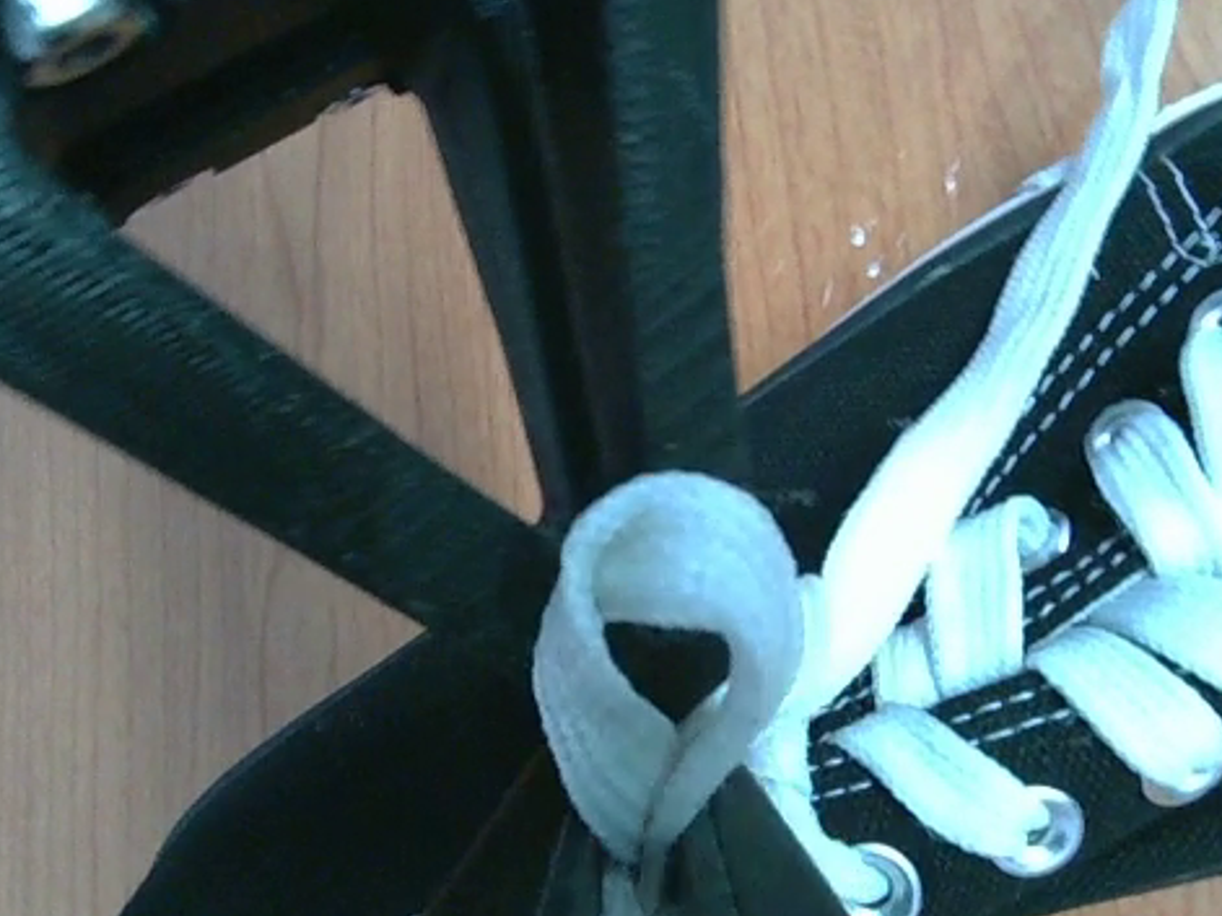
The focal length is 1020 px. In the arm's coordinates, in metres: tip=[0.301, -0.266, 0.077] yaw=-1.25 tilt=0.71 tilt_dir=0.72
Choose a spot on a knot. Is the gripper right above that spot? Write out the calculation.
Knot: at (675, 551)
Where the gripper would land: (641, 807)
Gap right in the image ≈ 0.009 m
Gap up in the image ≈ 0.022 m
Image right, in the arm's axes = (cos(yaw), sin(yaw)) = (cos(-1.25), sin(-1.25)) = (0.315, -0.949)
Image up, in the arm's axes = (-sin(yaw), cos(yaw)) = (0.949, 0.315)
Move = gap right × image right + gap up × image up = 0.009 × (0.315, -0.949) + 0.022 × (0.949, 0.315) = (0.024, -0.002) m
New position = tip + move = (0.301, -0.266) + (0.024, -0.002) = (0.325, -0.268) m
Distance to move = √(0.024² + (-0.002)²) = 0.024 m
Lined up (within 0.02 m)? 0.024 ≥ 0.02, so no
